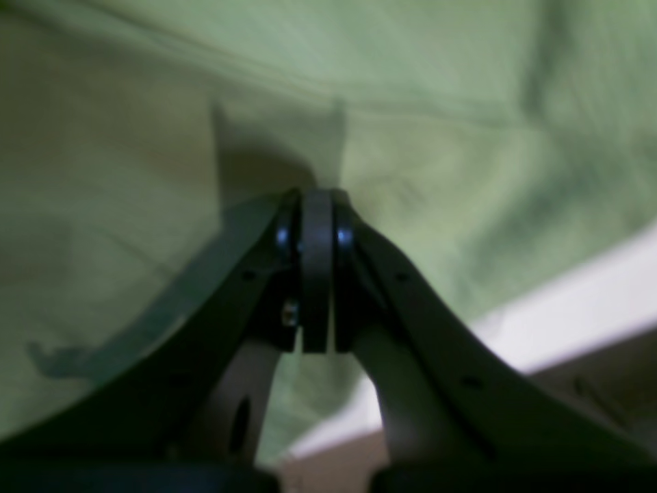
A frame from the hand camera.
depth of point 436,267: 15 cm
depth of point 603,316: 18 cm
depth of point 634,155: 15 cm
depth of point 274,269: 8 cm
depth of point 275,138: 11 cm
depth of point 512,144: 13 cm
